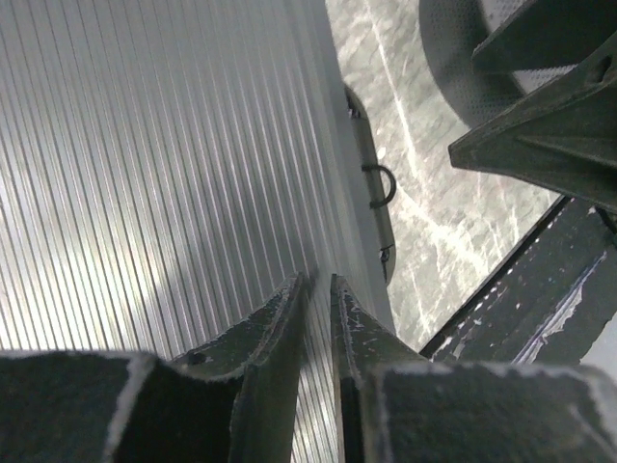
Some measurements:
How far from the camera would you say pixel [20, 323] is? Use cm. 14.4 centimeters
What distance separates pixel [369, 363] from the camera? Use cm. 7.3 centimeters
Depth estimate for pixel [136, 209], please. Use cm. 15.2 centimeters
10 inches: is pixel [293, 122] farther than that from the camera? no
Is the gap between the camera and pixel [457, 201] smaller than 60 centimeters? yes
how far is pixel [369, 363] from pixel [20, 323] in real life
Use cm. 12.9 centimeters
